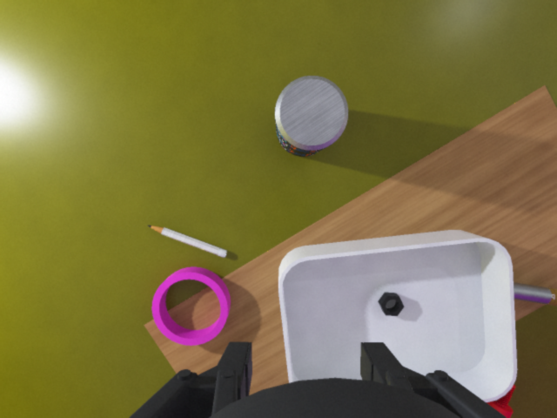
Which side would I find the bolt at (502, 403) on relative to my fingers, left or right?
Right

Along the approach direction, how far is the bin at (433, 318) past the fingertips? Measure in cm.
Approximately 29.0 cm

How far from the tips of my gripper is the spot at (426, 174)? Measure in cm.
Approximately 34.9 cm

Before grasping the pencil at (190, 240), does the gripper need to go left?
Yep

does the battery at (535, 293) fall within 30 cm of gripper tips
Nope

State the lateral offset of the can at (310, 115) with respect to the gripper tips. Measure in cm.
1.4 cm to the right

